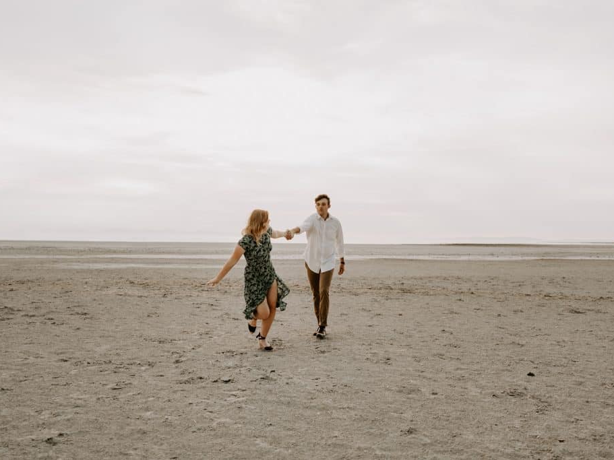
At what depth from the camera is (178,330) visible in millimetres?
9047

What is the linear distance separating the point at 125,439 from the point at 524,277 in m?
19.2

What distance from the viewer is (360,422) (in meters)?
4.64

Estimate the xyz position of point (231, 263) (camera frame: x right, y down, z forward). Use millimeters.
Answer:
(-1098, 484, 6921)

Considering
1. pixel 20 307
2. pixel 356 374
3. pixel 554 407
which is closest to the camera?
pixel 554 407

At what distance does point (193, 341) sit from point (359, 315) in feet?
13.9

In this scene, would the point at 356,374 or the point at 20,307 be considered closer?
the point at 356,374

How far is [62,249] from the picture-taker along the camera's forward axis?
40.8 metres

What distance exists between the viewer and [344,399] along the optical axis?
17.4ft

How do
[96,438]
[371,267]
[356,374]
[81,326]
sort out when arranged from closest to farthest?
1. [96,438]
2. [356,374]
3. [81,326]
4. [371,267]

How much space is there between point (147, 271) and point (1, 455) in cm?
1852

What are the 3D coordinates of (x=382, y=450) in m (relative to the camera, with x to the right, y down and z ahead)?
(0.64, 1.87, 4.02)

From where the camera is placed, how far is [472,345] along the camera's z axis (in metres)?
7.89

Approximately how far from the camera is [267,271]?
24.0 ft

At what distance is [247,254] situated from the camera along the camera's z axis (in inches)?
281

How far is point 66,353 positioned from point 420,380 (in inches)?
204

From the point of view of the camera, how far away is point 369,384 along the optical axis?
5846 millimetres

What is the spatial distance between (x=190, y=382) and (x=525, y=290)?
13.2 meters

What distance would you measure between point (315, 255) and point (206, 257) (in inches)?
1056

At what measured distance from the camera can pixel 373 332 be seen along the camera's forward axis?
8991 mm

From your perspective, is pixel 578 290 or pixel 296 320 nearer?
pixel 296 320

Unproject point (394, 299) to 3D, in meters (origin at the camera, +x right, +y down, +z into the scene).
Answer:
(2.51, 1.99, 13.58)

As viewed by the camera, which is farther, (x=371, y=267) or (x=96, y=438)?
(x=371, y=267)
